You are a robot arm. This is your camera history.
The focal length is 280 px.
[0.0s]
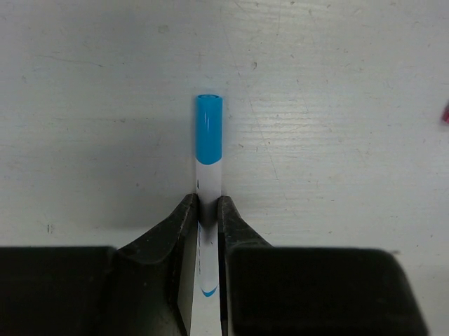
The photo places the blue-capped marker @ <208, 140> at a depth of 5.2 inches.
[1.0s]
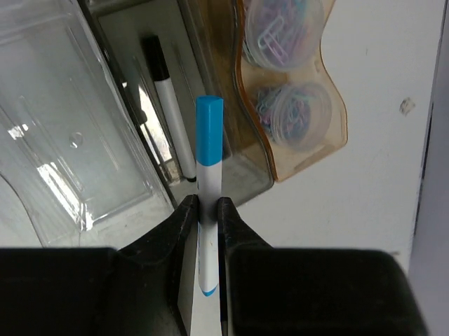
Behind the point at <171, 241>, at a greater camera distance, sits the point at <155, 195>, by 6.6 inches.
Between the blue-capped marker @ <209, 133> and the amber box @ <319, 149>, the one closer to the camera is the blue-capped marker.
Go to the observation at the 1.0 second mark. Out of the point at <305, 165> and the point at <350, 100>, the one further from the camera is the point at <350, 100>.
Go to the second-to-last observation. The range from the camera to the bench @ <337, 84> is 5.0 inches.
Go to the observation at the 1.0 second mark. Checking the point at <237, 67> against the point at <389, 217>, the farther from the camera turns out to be the point at <389, 217>.
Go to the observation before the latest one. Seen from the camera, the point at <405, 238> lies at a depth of 7.0 inches.
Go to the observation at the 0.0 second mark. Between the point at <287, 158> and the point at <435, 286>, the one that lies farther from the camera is the point at <435, 286>.
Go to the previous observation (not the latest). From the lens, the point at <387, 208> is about 6.5 inches away.
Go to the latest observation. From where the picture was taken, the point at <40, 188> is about 8.1 inches away.
